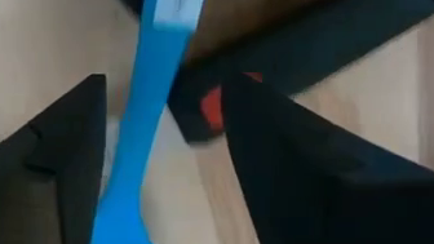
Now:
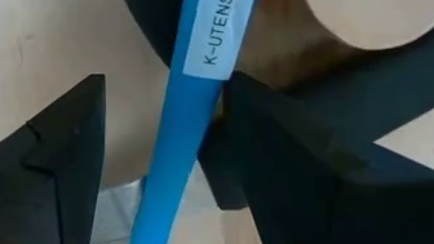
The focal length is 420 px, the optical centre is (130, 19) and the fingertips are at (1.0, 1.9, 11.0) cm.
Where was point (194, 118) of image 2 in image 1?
[164, 67]
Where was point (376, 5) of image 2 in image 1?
out of view
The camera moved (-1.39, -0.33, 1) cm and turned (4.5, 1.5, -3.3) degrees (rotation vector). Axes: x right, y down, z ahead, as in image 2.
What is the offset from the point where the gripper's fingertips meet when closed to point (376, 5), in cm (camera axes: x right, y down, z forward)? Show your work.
Same point in image 1: out of view, so can't triangulate
Estimated depth: about 11.6 cm
Right of the camera = (x - centre x) * depth / focal length = (376 - 130) * 11.6 / 420 = 6.8 cm
Down from the camera = (y - centre y) * depth / focal length = (5 - 19) * 11.6 / 420 = -0.4 cm
From the fingertips = (right, down, depth) - fingertips = (6.8, -0.4, 11.6) - (1.0, 1.9, 11.0) = (5.8, -2.3, 0.6) cm
Between the fingers? no
